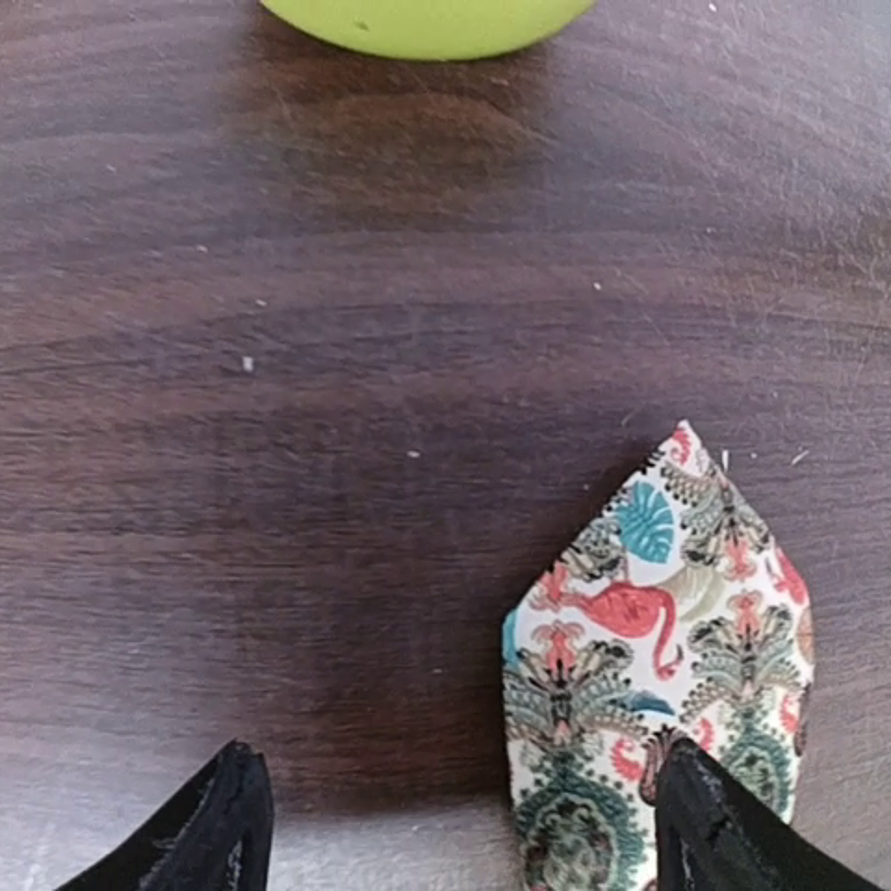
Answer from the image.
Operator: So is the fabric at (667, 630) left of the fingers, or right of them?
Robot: Pretty sure it's right.
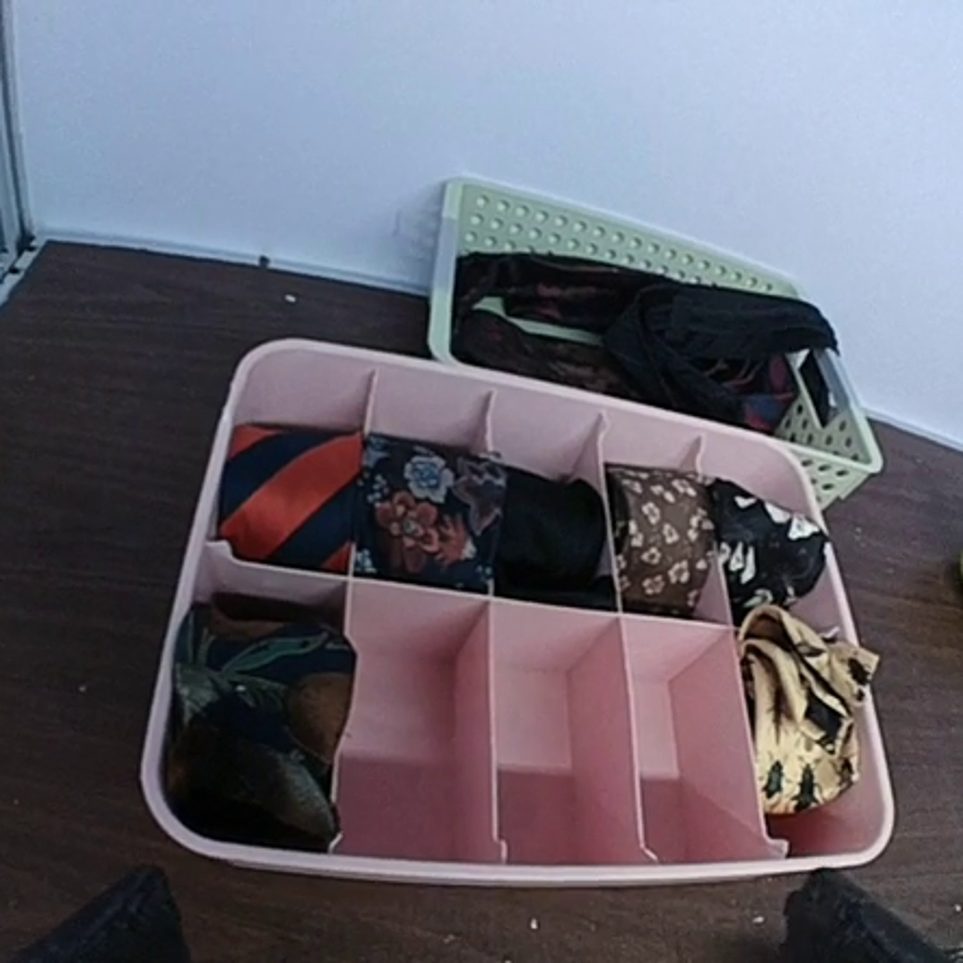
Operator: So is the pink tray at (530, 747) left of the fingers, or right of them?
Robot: Pretty sure it's right.
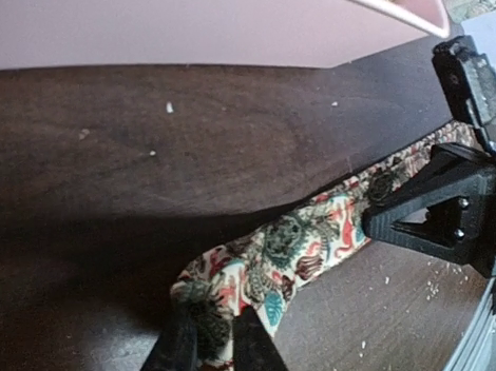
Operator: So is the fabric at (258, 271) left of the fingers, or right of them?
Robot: Pretty sure it's right.
